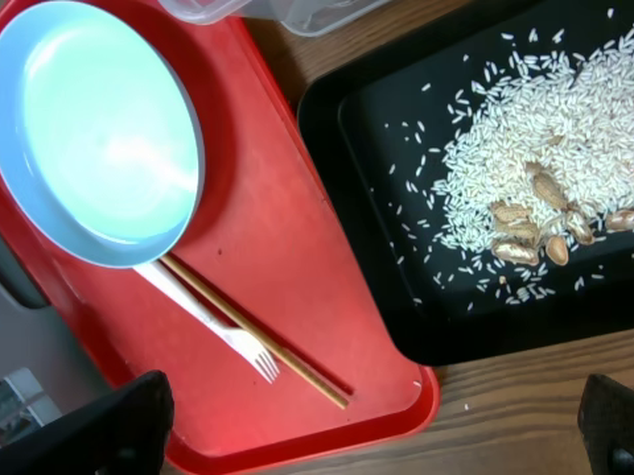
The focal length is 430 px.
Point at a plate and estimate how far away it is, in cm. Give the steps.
Pixel: (95, 127)
Edge pixels: (5, 28), (179, 239)
Size in the image = sqrt((179 - 5)**2 + (239 - 28)**2) = 273 px
Physical size ~ 18.3 cm
Depth = focal length * physical size / size in the image = 430 * 18.3 / 273 = 28.8 cm
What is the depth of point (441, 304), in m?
0.298
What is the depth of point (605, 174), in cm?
24.0
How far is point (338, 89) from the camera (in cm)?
25.1
